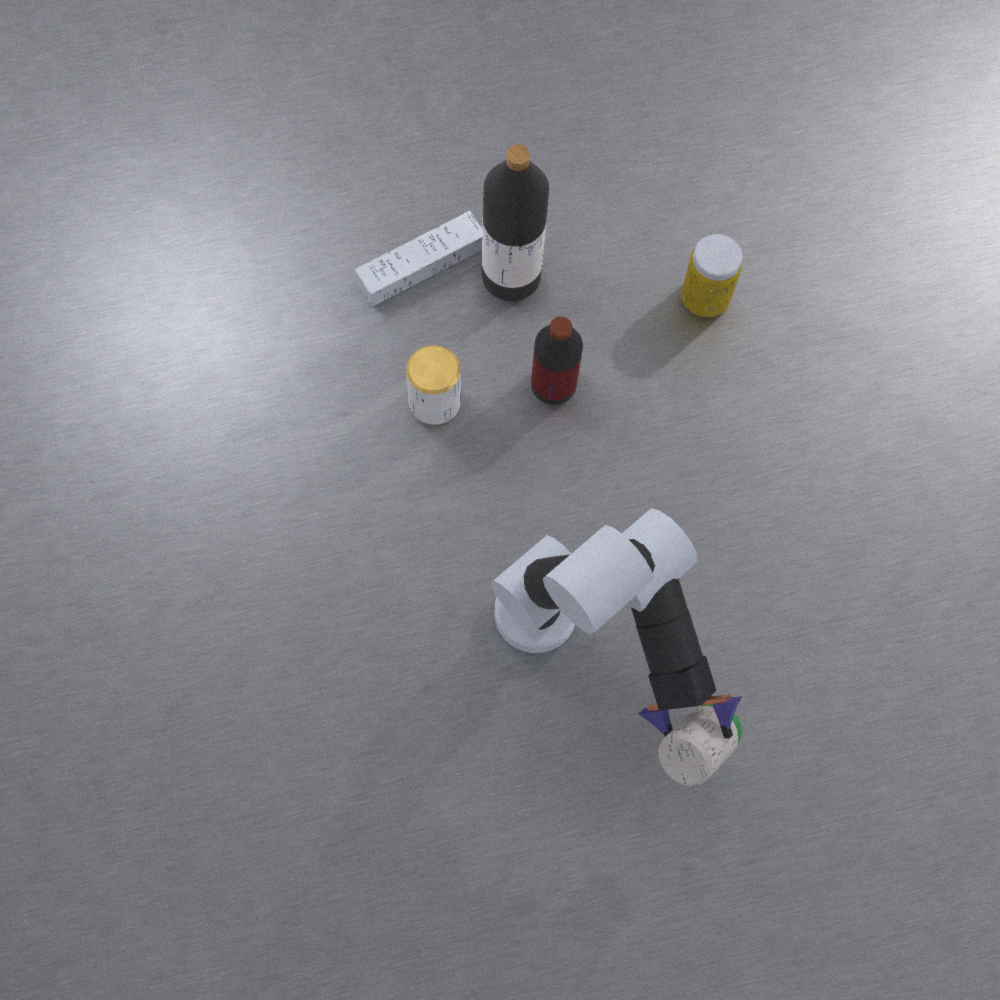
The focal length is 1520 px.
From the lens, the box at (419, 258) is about 2.2 m away.
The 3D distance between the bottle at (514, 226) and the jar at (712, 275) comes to 0.3 m.
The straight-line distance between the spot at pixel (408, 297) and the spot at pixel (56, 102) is 0.6 m.
